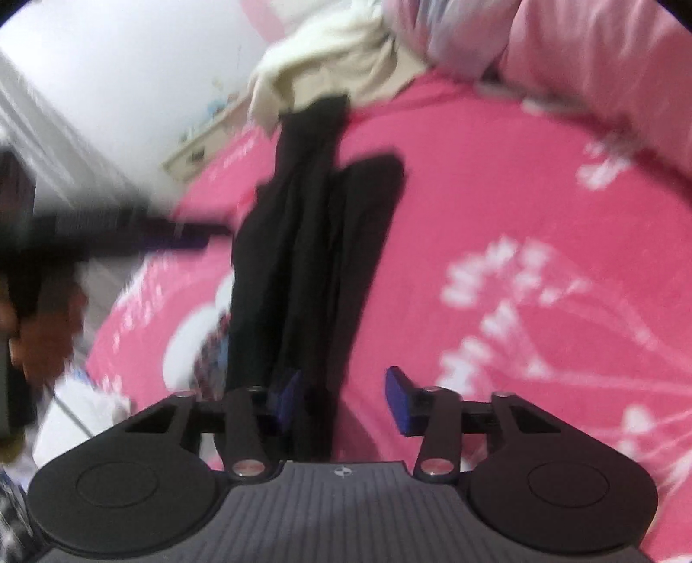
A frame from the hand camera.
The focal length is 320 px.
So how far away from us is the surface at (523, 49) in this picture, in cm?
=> 18.0 cm
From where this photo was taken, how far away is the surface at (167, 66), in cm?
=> 118.7 cm
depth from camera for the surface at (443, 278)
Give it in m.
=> 0.190 m
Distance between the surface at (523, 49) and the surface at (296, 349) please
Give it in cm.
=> 30.5 cm
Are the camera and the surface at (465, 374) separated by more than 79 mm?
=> yes
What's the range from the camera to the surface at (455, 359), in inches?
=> 6.2 in
